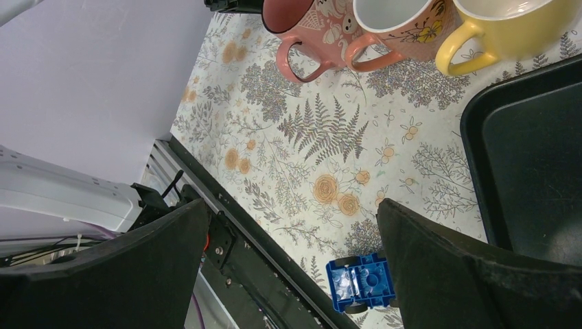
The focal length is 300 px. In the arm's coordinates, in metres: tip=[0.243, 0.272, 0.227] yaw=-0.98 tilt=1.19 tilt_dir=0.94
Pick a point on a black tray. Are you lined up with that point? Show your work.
Black tray: at (522, 116)
Going straight down, the gripper lands at: (430, 213)
Gap right in the image ~ 0.089 m
Gap up in the image ~ 0.087 m
Image right, in the arm's axes = (cos(yaw), sin(yaw)) = (cos(-0.98), sin(-0.98)) = (0.557, -0.830)
Image up, in the arm's axes = (-sin(yaw), cos(yaw)) = (0.830, 0.557)
Move = gap right * image right + gap up * image up = 0.089 * (0.557, -0.830) + 0.087 * (0.830, 0.557) = (0.122, -0.025) m
New position = tip + move = (0.243, 0.272) + (0.122, -0.025) = (0.365, 0.247) m
Length of the move = sqrt(0.122**2 + (-0.025)**2) = 0.125 m
Lined up (within 0.02 m)? 0.125 >= 0.02, so no
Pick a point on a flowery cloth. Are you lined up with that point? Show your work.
Flowery cloth: at (340, 142)
Going straight down, the gripper lands at: (430, 213)
Gap right in the image ~ -0.106 m
Gap up in the image ~ 0.097 m
Image right, in the arm's axes = (cos(yaw), sin(yaw)) = (cos(-0.98), sin(-0.98)) = (0.557, -0.830)
Image up, in the arm's axes = (-sin(yaw), cos(yaw)) = (0.830, 0.557)
Move = gap right * image right + gap up * image up = -0.106 * (0.557, -0.830) + 0.097 * (0.830, 0.557) = (0.021, 0.142) m
New position = tip + move = (0.243, 0.272) + (0.021, 0.142) = (0.264, 0.414) m
Length of the move = sqrt(0.021**2 + 0.142**2) = 0.144 m
Lined up (within 0.02 m)? 0.144 >= 0.02, so no
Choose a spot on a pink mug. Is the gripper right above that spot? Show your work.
Pink mug: at (313, 24)
Going straight down, the gripper lands at: (430, 213)
Gap right in the image ~ -0.069 m
Gap up in the image ~ 0.200 m
Image right, in the arm's axes = (cos(yaw), sin(yaw)) = (cos(-0.98), sin(-0.98)) = (0.557, -0.830)
Image up, in the arm's axes = (-sin(yaw), cos(yaw)) = (0.830, 0.557)
Move = gap right * image right + gap up * image up = -0.069 * (0.557, -0.830) + 0.200 * (0.830, 0.557) = (0.128, 0.169) m
New position = tip + move = (0.243, 0.272) + (0.128, 0.169) = (0.371, 0.441) m
Length of the move = sqrt(0.128**2 + 0.169**2) = 0.212 m
Lined up (within 0.02 m)? 0.212 >= 0.02, so no
